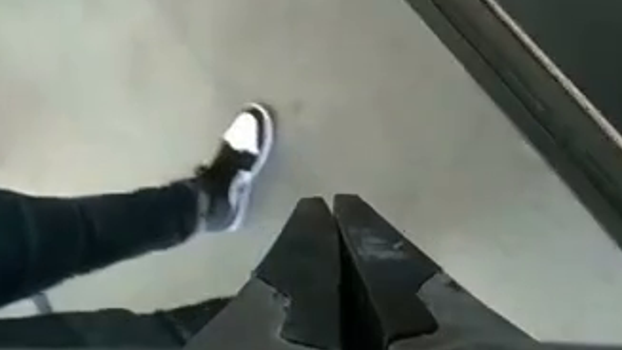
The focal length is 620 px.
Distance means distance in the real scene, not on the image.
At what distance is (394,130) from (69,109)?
1026 millimetres

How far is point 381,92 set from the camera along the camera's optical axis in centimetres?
117.6

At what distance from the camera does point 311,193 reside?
1.292 metres

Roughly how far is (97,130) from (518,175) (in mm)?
1121

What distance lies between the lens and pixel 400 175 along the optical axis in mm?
1177

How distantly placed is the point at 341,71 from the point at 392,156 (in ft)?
0.655

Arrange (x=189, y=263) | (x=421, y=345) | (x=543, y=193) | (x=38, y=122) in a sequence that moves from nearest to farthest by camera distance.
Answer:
(x=421, y=345), (x=543, y=193), (x=189, y=263), (x=38, y=122)

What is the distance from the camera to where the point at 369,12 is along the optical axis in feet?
3.842

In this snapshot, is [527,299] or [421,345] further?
[527,299]

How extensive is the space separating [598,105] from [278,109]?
113.0cm

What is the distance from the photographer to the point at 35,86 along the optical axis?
1.806 m

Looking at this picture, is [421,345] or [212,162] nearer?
[421,345]

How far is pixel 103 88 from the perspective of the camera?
1.629 metres

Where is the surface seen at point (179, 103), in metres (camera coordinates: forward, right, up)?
(1.478, -0.324, 0.176)

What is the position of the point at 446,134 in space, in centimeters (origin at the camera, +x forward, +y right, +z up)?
(111.8, 23.7, 7.5)

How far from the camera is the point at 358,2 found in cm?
118.4

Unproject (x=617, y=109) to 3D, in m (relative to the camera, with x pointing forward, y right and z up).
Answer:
(0.199, 0.095, 0.021)

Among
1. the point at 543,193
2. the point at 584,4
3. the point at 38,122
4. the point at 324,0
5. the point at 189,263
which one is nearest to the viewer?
the point at 584,4

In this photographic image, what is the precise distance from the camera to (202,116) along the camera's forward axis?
1.444 meters

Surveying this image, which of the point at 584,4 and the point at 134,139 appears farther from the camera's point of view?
the point at 134,139

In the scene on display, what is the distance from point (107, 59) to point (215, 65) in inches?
15.44

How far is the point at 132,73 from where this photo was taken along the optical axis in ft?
5.118

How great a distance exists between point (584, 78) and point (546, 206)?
2.941ft
